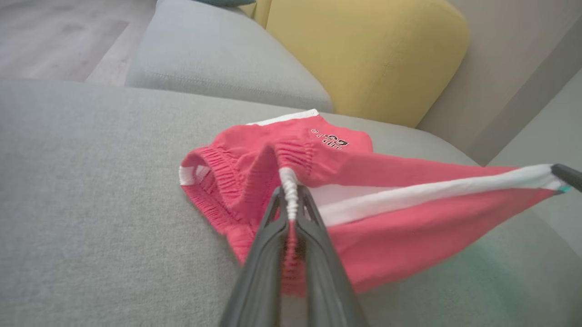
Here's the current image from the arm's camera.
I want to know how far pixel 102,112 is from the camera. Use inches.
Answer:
10.1
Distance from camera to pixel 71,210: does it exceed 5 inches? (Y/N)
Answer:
Y
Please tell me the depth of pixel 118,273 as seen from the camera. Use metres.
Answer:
0.143
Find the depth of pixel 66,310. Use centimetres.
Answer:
12.1
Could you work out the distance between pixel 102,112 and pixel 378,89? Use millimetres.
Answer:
636
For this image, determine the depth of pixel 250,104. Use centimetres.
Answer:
39.8
